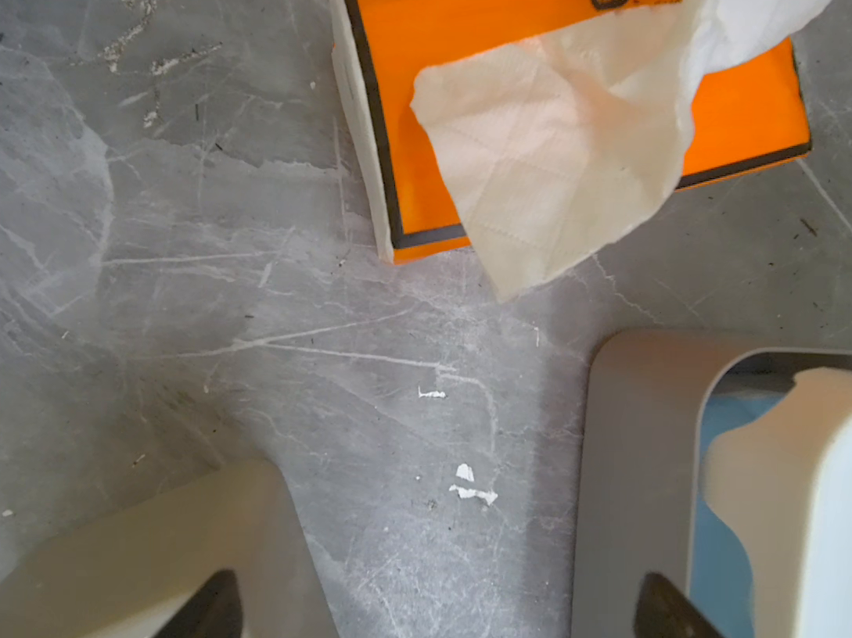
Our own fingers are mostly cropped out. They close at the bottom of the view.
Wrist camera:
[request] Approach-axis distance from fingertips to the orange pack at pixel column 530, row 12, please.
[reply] Estimated 11.1 centimetres.
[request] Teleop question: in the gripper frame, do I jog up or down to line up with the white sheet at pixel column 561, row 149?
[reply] Move up.
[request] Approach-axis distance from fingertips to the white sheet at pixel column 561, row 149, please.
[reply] Estimated 7.8 centimetres.
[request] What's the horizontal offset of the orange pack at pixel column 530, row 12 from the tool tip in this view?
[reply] That's 2.9 centimetres right.
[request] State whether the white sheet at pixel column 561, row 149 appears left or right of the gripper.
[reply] Right, no doubt.
